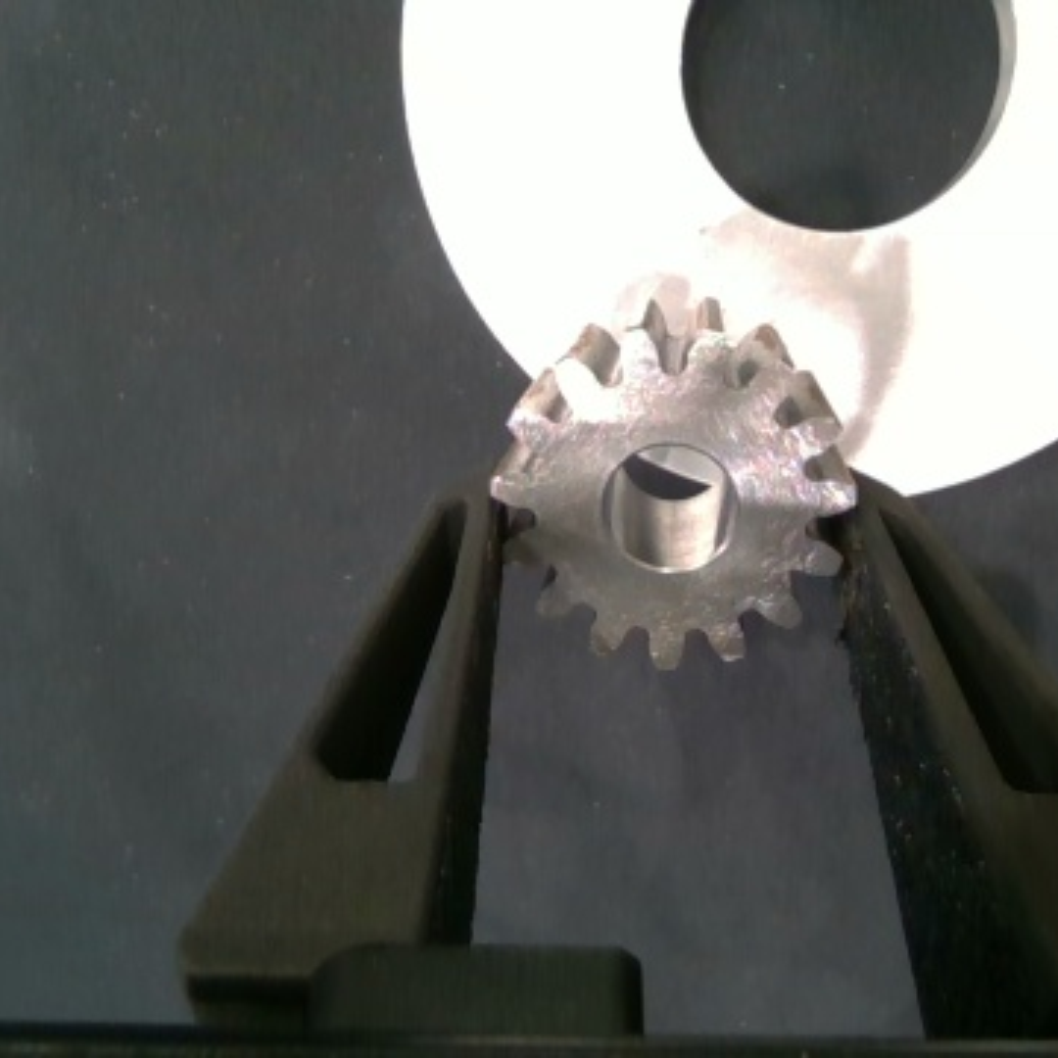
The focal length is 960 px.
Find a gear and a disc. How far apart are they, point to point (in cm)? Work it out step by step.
Gear: at (686, 398), depth ~ 10.9 cm
Disc: at (980, 318), depth ~ 14.9 cm
Difference in the image plane ~ 5.4 cm
Depth difference = 14.9 - 10.9 = 4.0 cm
Straight-line distance = sqrt(difference in the image plane**2 + depth difference**2) = sqrt(5.4**2 + 4.0**2) = 6.7 cm
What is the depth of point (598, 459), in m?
0.113
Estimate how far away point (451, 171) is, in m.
0.147
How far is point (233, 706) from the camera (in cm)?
18.1
